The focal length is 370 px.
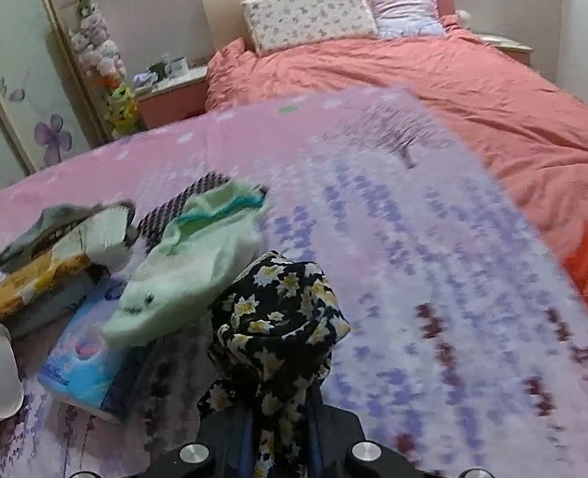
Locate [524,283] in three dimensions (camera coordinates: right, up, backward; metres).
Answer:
(0.122, -0.019, -0.166)

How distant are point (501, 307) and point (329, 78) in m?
1.31

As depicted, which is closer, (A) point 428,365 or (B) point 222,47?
(A) point 428,365

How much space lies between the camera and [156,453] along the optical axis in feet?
0.41

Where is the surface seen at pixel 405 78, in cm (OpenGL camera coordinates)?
(41.2, 61.2, -124.4)

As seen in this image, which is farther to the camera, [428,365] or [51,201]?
[51,201]

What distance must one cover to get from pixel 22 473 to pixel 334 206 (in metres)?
0.24

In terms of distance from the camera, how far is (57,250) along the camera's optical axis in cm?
18.5

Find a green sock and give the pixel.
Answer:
(185, 273)

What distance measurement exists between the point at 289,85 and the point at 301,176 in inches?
44.34

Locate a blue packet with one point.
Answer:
(91,357)

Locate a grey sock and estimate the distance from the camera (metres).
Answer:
(44, 238), 0.216 metres

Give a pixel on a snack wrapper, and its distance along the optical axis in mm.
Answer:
[44,277], 168 mm

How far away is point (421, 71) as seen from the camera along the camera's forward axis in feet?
4.27

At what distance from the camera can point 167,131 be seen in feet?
1.31

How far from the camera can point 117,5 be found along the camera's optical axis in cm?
165.9

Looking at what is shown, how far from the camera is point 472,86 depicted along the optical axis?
3.699 ft

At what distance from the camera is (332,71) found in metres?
1.35

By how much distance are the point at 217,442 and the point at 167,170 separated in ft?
0.92

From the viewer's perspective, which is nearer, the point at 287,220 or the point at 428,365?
the point at 428,365

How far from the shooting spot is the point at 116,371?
5.37 inches
